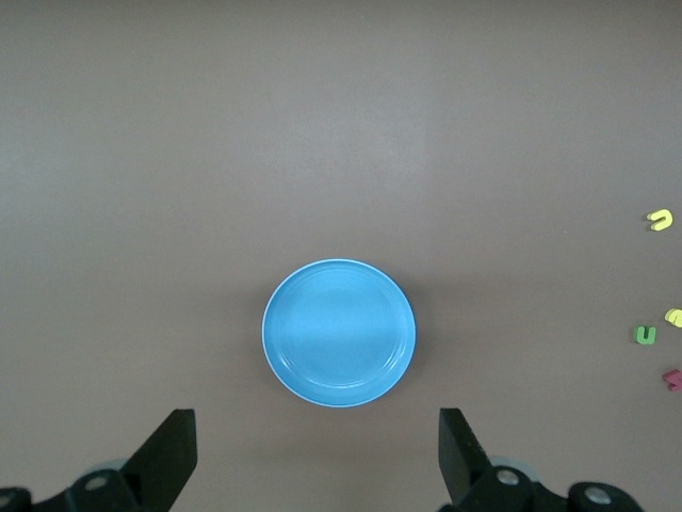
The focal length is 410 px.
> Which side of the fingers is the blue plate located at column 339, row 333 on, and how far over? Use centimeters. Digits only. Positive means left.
-0.3
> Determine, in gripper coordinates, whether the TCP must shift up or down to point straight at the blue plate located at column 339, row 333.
down
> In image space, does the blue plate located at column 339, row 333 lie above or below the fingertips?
above
